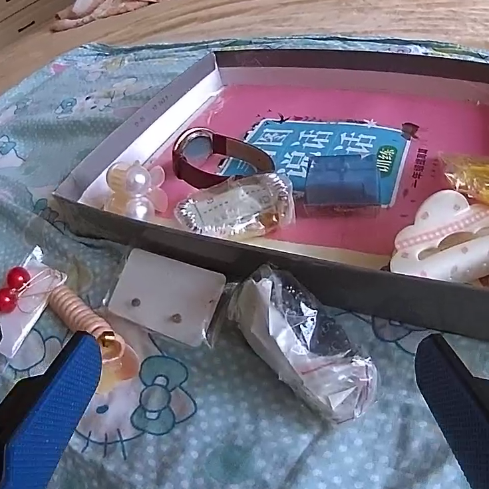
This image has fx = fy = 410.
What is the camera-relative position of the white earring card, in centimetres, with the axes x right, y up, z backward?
(-4.6, -4.1, -20.5)

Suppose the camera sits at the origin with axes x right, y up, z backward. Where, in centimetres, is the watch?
(-3.1, 5.0, -29.9)

